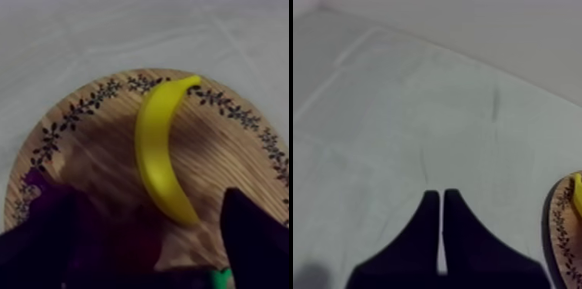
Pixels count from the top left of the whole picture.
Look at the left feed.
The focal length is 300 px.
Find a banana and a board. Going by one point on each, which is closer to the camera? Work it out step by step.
Banana: pixel (160, 150), depth: about 26.5 cm
Board: pixel (256, 127), depth: about 30.9 cm
Depths: 26.5 < 30.9
Closer: banana
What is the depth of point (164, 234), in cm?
27.6
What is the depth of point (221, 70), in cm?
33.0
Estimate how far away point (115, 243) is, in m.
0.249
